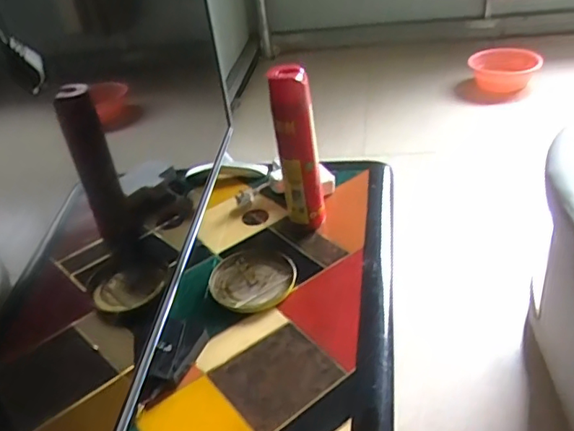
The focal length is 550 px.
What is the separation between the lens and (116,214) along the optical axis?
3.419 ft

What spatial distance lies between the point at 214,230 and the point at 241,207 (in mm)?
72

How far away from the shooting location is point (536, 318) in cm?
119.8

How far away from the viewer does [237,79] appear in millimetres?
2652

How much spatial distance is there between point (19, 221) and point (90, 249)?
1.355 metres

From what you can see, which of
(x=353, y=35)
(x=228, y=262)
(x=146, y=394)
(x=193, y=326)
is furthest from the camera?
(x=353, y=35)

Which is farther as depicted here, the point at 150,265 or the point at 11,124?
the point at 11,124

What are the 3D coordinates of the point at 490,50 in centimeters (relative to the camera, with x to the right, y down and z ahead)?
(94.2, -76.3, 257.2)

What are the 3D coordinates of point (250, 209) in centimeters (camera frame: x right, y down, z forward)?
(-7.2, -1.2, 107.4)

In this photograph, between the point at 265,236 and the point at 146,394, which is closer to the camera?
the point at 146,394

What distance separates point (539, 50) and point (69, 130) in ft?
7.486

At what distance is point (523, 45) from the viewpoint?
2497 millimetres

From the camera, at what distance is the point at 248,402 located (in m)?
0.711

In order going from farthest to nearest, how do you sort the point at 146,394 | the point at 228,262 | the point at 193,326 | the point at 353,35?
the point at 353,35
the point at 228,262
the point at 193,326
the point at 146,394

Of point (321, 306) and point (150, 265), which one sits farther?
point (150, 265)

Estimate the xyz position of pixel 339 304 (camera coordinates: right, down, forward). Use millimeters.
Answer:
(80, 134, 833)

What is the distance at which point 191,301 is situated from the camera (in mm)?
862

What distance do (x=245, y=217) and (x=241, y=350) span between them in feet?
1.058

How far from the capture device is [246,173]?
117.4 centimetres

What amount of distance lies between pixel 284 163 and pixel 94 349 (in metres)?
0.415

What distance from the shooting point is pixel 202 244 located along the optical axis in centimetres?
101.5

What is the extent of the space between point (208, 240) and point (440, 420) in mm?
603

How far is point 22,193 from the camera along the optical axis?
2.121m
